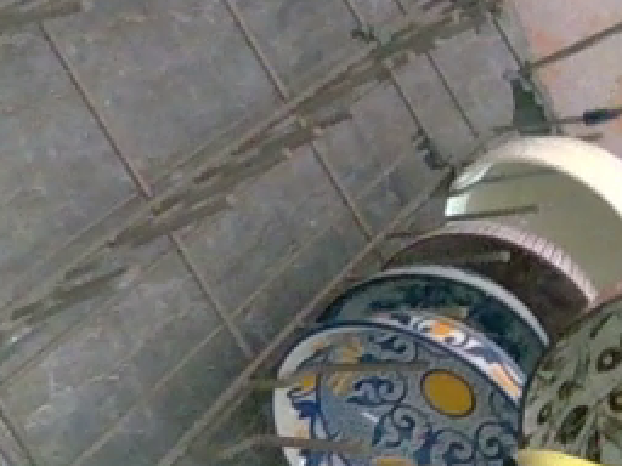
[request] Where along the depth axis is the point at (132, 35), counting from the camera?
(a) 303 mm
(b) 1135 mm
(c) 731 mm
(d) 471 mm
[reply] d
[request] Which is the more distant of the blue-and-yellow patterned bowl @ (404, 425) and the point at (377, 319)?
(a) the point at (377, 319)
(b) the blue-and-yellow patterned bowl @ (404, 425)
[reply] b
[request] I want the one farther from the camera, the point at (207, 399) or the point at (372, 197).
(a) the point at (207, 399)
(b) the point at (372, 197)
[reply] b
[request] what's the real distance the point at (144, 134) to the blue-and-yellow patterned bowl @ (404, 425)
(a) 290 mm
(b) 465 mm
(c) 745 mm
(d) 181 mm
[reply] d
